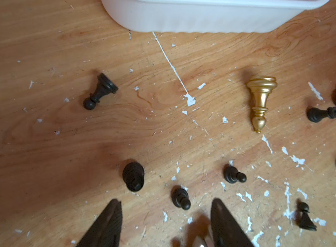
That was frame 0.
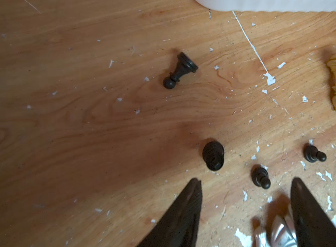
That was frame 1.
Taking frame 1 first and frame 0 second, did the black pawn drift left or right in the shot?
Left

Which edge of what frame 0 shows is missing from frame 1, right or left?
Right

